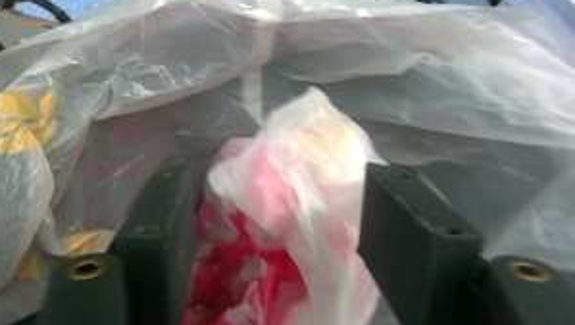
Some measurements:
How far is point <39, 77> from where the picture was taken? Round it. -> About 15 centimetres.
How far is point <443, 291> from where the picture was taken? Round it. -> About 8 centimetres.
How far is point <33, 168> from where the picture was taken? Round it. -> About 14 centimetres.
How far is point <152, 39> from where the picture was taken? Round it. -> About 17 centimetres.
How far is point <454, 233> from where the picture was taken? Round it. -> About 7 centimetres.
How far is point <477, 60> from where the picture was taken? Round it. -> About 18 centimetres.
